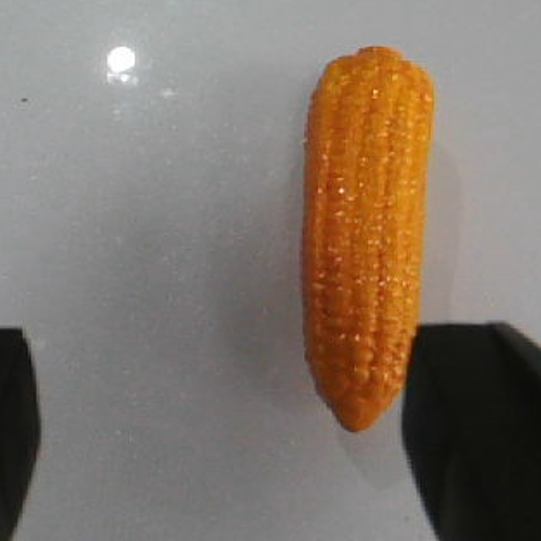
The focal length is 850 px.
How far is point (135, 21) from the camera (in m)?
0.39
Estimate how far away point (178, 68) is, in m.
0.37
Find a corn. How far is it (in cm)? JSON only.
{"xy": [369, 130], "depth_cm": 30.0}
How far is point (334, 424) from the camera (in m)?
0.31
